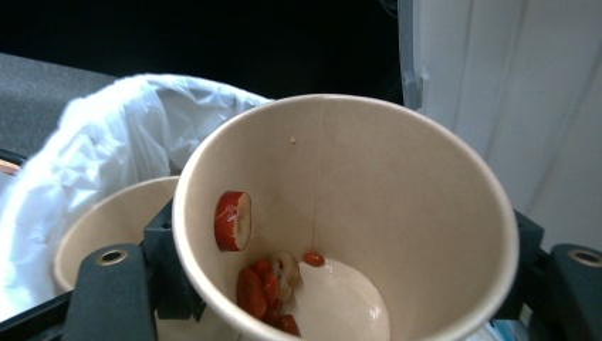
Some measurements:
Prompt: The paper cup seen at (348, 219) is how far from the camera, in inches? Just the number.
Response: 5.3

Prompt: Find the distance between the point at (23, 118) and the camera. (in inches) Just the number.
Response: 44.5

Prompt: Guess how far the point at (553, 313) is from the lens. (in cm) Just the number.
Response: 6.0

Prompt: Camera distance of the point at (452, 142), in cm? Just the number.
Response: 8.6

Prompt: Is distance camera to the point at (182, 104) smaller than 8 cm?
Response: no

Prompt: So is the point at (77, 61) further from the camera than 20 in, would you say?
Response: yes

